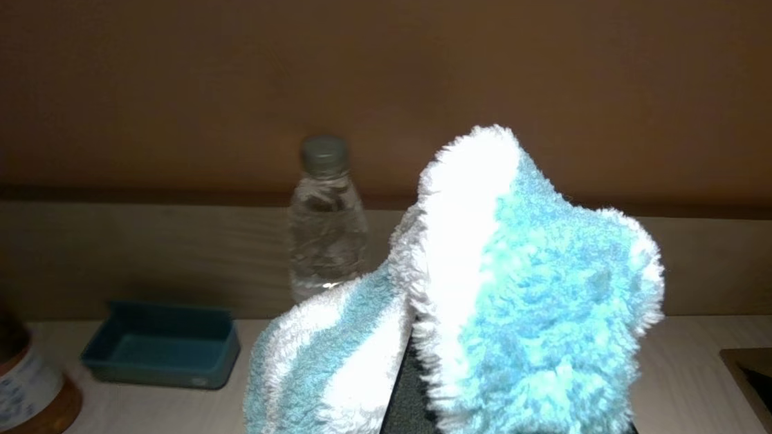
Q1. What's the minimum gripper opening that fits around the blue tray seen at (167, 345)? No need to be exact. Reply in plain English.
A1. The width across the blue tray seen at (167, 345) works out to 71 mm.

Q2. Work out how far the blue tray seen at (167, 345) is from the camera's viewpoint. No need to be exact. Reply in plain English.
A2. The depth of the blue tray seen at (167, 345) is 426 mm.

